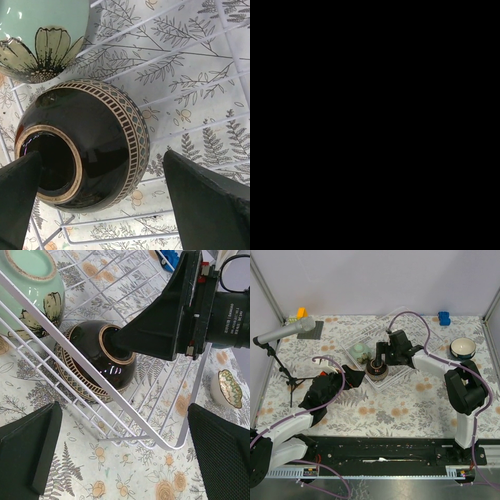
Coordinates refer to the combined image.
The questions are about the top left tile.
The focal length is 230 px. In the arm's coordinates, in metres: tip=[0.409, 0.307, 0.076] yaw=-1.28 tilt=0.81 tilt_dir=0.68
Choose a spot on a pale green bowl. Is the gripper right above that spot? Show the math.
Pale green bowl: at (32, 31)
Spot straight below the gripper: (102, 155)
Gap right in the image ≈ -0.052 m
Gap up in the image ≈ 0.083 m
Image right, in the arm's axes = (cos(yaw), sin(yaw)) = (cos(-1.28), sin(-1.28)) = (0.287, -0.958)
Image up, in the arm's axes = (-sin(yaw), cos(yaw)) = (0.958, 0.287)
Move = gap right × image right + gap up × image up = -0.052 × (0.287, -0.958) + 0.083 × (0.958, 0.287) = (0.065, 0.074) m
New position = tip + move = (0.409, 0.307) + (0.065, 0.074) = (0.474, 0.381) m
Distance to move = √(0.065² + 0.074²) = 0.098 m
Lined up (within 0.02 m)? 0.098 ≥ 0.02, so no
